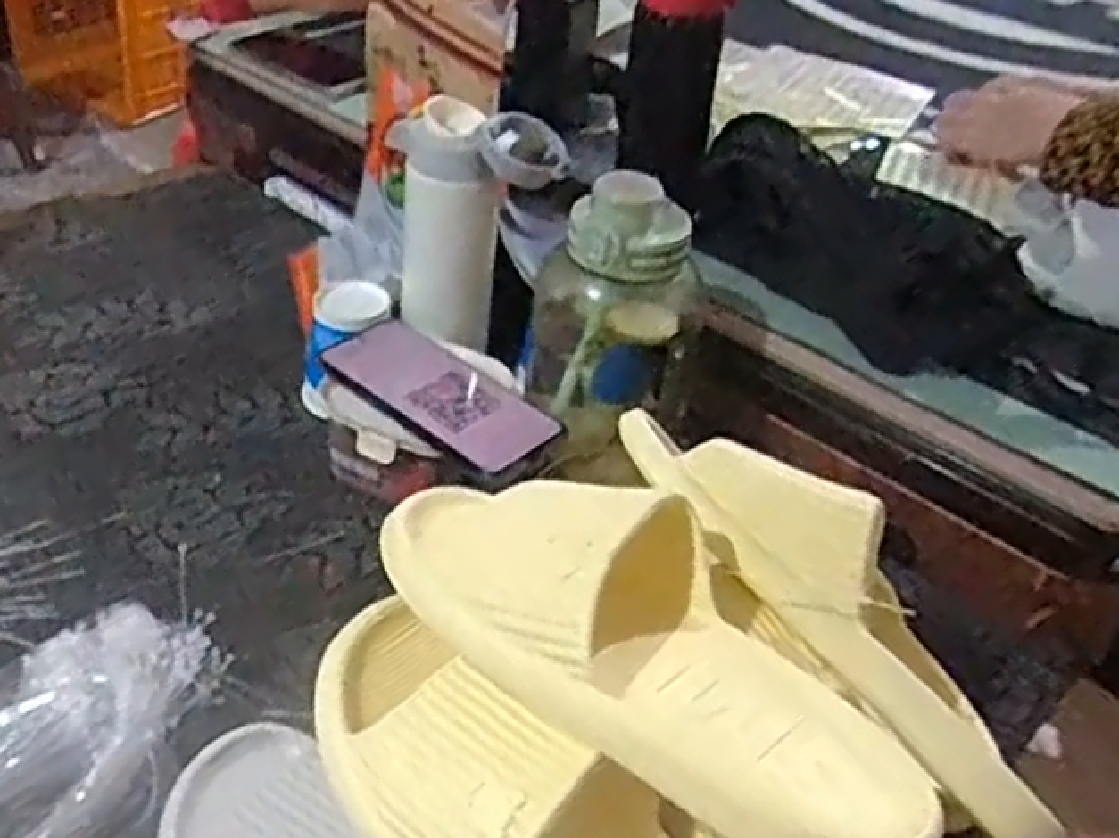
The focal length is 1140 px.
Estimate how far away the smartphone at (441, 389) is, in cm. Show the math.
Edge pixels: (331, 347), (532, 457)
Actual size across the line of sight ~ 14.7 cm
Size in pixels = sqrt((532 - 331)**2 + (457 - 347)**2) = 229 px
Depth = focal length * actual size / size in pixels = 1140 * 14.7 / 229 = 73.2 cm
